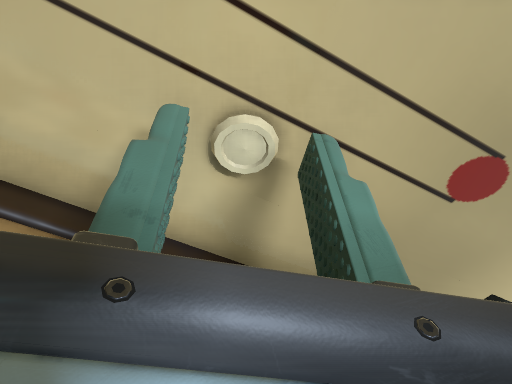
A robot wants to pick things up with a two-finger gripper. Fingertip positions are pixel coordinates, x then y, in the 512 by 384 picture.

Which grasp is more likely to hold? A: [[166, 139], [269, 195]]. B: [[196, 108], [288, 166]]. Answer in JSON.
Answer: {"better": "B", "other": "slips"}

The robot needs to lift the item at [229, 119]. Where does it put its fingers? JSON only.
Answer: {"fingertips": [[186, 138], [300, 141]]}

